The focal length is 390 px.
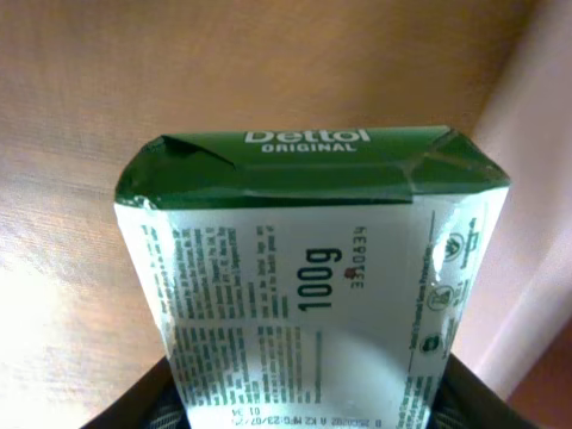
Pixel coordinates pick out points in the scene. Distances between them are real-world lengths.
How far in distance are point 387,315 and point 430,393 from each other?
0.80 inches

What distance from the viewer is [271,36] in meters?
0.176

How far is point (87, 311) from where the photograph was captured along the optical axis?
9.50 inches

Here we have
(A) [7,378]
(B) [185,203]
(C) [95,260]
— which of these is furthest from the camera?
(A) [7,378]

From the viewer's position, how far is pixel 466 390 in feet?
0.203

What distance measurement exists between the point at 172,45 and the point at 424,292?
0.167m

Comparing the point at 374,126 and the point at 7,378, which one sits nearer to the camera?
the point at 374,126

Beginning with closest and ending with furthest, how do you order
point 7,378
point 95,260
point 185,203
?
point 185,203 → point 95,260 → point 7,378

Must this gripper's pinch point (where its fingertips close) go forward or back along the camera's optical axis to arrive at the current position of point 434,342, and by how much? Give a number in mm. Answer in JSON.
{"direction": "back", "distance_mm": 32}

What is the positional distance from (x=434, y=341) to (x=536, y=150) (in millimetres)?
172

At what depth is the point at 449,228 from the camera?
2.10 inches

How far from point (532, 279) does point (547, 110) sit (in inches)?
3.96

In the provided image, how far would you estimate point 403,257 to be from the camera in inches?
2.19

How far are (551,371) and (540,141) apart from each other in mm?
156

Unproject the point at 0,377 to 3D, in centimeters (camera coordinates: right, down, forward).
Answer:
(-18.6, 10.7, 26.5)

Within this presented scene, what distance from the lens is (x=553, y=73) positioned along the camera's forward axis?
0.569ft

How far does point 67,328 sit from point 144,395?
217 mm

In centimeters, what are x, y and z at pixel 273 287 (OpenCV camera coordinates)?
(-0.2, 1.1, 5.9)

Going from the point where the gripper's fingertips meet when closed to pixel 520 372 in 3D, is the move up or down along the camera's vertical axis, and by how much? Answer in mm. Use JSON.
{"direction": "down", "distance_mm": 73}

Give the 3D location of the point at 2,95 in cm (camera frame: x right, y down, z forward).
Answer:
(-13.4, -5.6, 19.2)

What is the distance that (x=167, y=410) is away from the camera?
68 millimetres

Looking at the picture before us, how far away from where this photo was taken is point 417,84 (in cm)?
18.1

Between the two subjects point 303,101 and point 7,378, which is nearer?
point 303,101

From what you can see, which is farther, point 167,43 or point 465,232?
point 167,43

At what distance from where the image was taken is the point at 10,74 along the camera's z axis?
188 mm

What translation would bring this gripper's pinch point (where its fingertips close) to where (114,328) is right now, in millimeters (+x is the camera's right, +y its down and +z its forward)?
(-111, 36, 151)

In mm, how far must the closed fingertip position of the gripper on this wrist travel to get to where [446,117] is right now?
143
